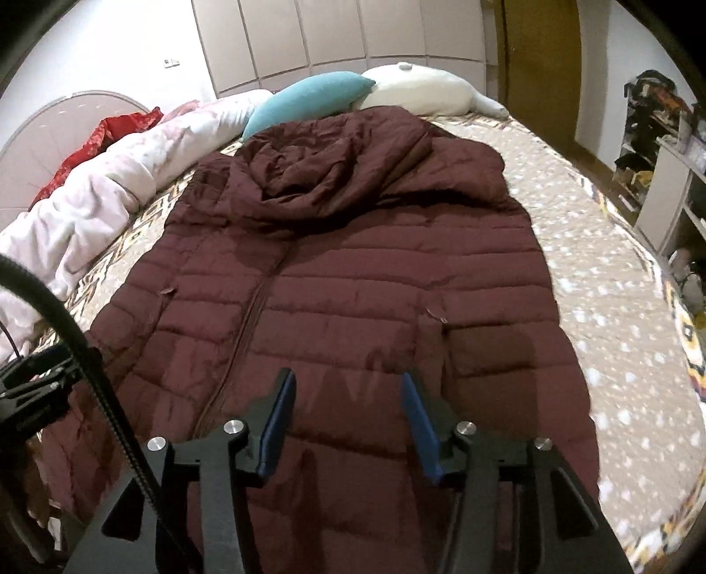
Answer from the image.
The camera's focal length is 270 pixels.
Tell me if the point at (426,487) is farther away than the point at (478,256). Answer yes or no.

No.

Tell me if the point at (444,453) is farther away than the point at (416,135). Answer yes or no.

No.

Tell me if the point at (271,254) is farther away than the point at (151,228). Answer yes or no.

No.

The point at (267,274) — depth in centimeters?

25.0 cm.

